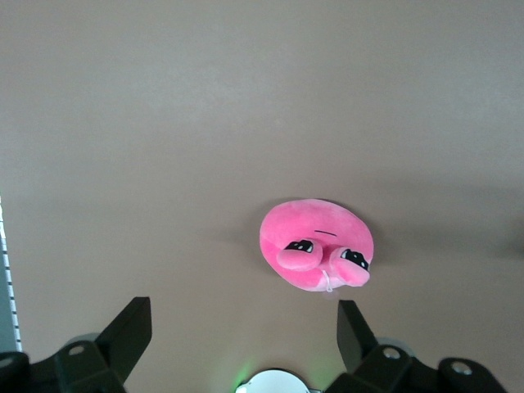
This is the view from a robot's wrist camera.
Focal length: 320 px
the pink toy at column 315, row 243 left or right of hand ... right
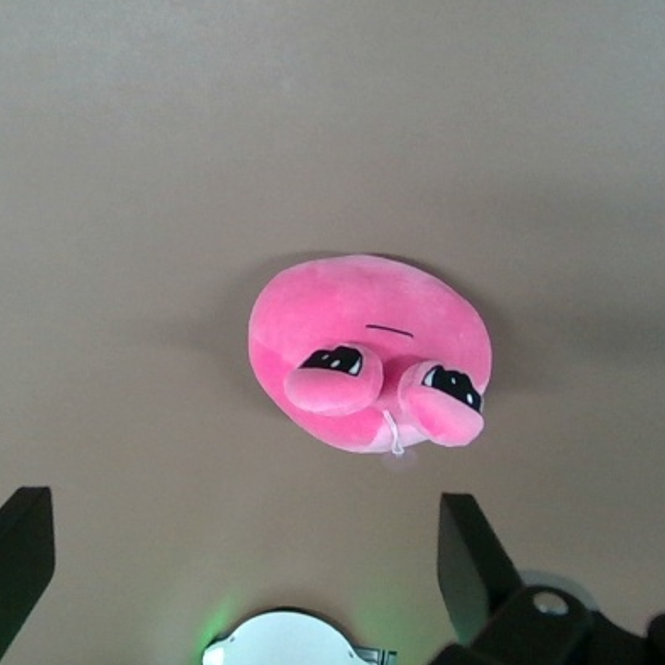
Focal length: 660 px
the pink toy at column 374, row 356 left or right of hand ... right
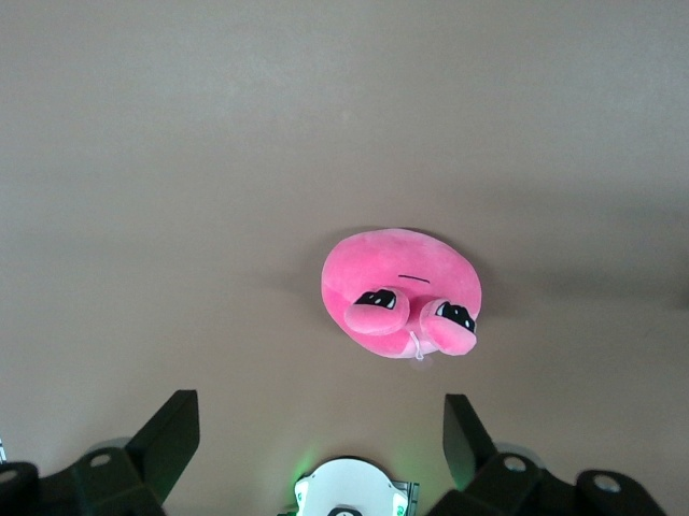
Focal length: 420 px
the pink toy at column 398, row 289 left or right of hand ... right
